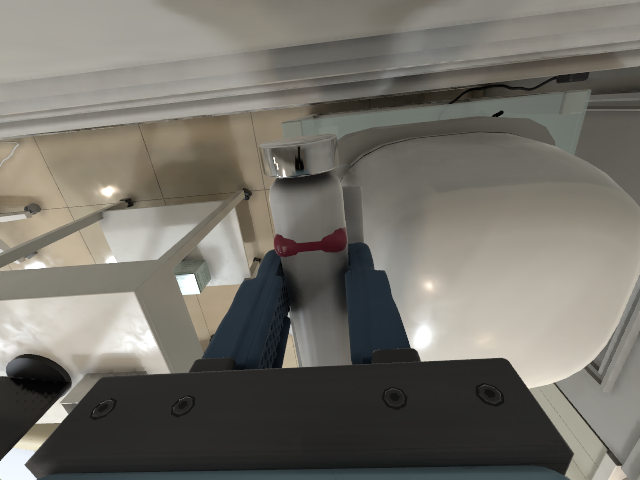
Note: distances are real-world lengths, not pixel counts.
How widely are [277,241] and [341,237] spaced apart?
0.089ft

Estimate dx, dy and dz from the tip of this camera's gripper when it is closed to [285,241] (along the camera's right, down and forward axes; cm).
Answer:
(-1.4, -1.5, -3.4)

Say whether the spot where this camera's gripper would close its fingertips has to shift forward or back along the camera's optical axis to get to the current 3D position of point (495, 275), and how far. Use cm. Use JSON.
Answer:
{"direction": "forward", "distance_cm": 7.1}

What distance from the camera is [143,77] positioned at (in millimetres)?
172

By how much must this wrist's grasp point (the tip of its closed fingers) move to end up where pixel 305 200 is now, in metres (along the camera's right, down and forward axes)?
(-0.005, -0.031, -0.041)

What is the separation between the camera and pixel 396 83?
28.0 centimetres

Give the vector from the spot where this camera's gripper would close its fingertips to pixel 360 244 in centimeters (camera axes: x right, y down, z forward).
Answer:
(2.1, -1.3, -1.2)

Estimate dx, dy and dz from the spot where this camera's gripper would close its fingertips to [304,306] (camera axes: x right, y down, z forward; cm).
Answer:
(-0.7, 1.6, -2.0)

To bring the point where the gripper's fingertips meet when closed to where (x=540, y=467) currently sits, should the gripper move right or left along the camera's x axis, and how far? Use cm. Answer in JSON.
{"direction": "right", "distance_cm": 3.5}

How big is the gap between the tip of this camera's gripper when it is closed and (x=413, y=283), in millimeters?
116

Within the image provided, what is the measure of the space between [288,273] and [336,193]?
0.042 metres

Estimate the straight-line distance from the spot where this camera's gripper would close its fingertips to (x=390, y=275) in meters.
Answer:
0.111

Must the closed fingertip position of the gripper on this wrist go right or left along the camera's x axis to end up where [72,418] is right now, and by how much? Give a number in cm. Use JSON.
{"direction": "left", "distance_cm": 5.1}

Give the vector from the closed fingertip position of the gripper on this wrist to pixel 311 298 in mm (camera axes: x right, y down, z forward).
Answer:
(-4, 11, -22)

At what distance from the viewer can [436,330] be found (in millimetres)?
251

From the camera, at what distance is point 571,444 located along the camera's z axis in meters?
0.777

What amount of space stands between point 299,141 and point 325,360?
0.108 m

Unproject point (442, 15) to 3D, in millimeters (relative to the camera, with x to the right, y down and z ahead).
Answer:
(57, -105, 132)

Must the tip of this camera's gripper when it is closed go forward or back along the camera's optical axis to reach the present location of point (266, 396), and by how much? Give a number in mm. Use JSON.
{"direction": "back", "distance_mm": 94}

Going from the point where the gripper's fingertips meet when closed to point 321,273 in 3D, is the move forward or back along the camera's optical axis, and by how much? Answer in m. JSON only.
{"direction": "back", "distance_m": 0.028}
